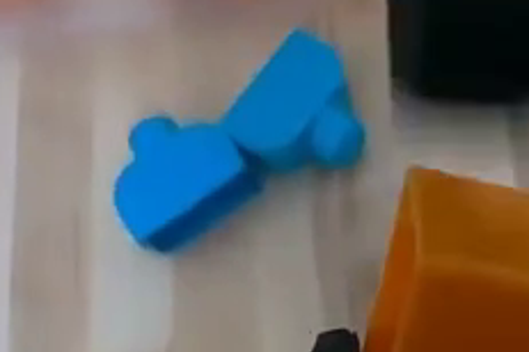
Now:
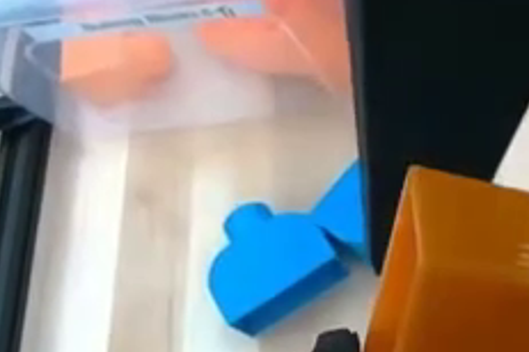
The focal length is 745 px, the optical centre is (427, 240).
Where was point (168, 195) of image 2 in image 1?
[67, 112]
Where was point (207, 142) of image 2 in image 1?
[103, 50]
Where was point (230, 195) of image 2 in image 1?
[132, 107]
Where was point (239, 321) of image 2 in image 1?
[149, 238]
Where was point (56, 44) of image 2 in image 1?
out of view
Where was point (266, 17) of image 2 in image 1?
out of view
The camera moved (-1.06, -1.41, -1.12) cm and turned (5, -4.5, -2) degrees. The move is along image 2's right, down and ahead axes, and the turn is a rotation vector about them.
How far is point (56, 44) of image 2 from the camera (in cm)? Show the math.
Same point in image 1: out of view, so can't triangulate
Depth by eye ≈ 34.4 cm
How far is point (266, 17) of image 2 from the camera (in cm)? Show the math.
Same point in image 1: out of view, so can't triangulate
Depth by eye ≈ 33.0 cm
